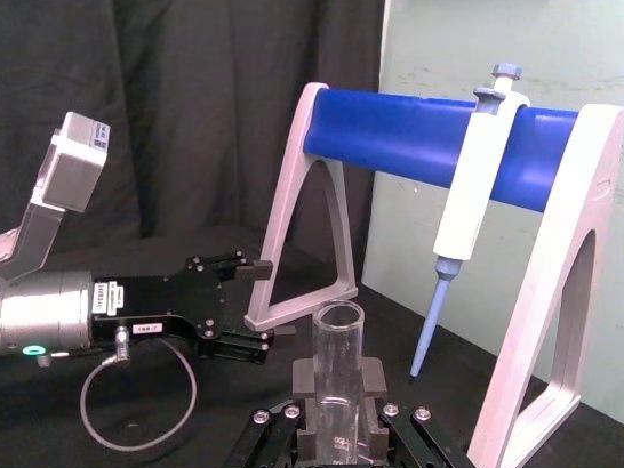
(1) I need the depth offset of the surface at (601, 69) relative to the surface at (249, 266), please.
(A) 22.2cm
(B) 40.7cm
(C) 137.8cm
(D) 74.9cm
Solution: A
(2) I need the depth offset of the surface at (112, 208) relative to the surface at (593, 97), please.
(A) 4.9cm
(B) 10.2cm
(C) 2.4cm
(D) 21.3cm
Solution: B
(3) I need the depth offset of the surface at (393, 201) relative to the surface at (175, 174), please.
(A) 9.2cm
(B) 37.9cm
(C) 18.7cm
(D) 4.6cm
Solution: C
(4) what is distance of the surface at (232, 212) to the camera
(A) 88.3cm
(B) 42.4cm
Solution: A
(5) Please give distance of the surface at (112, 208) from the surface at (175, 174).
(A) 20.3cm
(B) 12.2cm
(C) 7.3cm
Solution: B
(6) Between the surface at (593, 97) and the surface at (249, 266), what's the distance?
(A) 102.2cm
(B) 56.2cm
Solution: B
